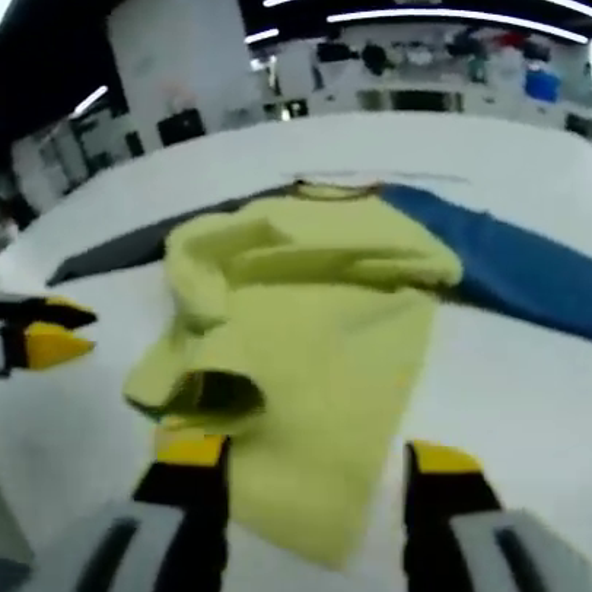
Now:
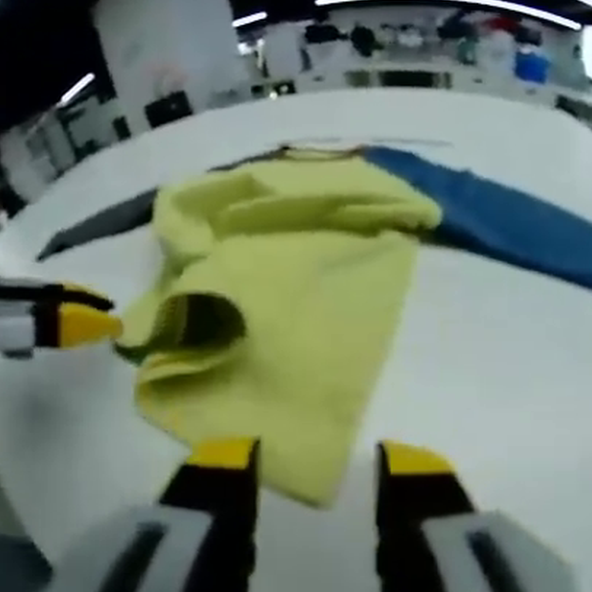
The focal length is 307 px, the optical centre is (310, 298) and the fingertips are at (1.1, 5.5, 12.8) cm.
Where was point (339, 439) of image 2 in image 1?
[356, 505]
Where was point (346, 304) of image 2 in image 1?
[364, 368]
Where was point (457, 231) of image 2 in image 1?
[476, 287]
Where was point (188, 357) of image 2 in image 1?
[207, 422]
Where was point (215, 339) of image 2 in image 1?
[231, 402]
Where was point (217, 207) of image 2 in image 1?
[231, 253]
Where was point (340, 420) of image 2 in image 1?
[357, 487]
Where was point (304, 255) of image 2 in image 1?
[321, 311]
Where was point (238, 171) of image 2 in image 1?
[253, 212]
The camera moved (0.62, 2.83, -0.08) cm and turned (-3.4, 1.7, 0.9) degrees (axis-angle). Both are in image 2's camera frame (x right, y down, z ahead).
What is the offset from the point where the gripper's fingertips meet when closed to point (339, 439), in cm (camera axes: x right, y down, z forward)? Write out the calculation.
Same point in image 1: (356, 505)
Lens distortion: too large to triangulate
Depth ≈ 12.9 cm
Right of the camera ≈ 1.3 cm
Down from the camera ≈ 6.4 cm
Offset = (right, down, depth) - fingertips = (1.3, 6.4, 12.9) - (1.1, 5.5, 12.8) = (0.2, 0.9, 0.1) cm
Between the fingers? yes
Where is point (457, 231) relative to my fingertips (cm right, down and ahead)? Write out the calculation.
Same point in image 1: (476, 287)
Lens distortion: too large to triangulate
Depth ≈ 20.9 cm
Right of the camera ≈ 11.1 cm
Down from the camera ≈ -5.1 cm
Offset = (right, down, depth) - fingertips = (11.1, -5.1, 20.9) - (1.1, 5.5, 12.8) = (10.0, -10.6, 8.1) cm
Between the fingers? no
